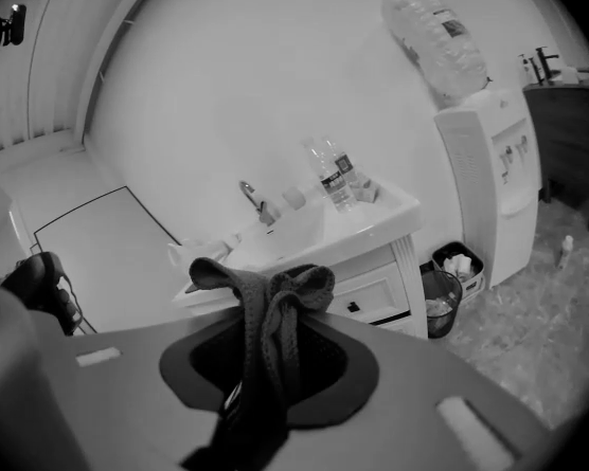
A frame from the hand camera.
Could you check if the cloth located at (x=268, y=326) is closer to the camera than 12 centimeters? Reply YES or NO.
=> YES.
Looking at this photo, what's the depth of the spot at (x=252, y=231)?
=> Approximately 89.3 centimeters.
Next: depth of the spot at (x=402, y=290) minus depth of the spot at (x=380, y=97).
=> Approximately -8.3 centimeters.
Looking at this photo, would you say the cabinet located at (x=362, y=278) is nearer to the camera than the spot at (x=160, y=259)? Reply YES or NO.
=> YES.
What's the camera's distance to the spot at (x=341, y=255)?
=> Approximately 34.1 centimeters.
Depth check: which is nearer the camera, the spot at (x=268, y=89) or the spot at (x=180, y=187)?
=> The spot at (x=268, y=89).
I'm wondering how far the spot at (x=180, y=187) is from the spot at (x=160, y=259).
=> Approximately 56.8 centimeters.
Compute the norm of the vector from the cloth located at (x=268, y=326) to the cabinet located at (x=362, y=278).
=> Approximately 40.2 centimeters.
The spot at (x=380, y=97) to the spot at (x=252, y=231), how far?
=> Approximately 90.8 centimeters.
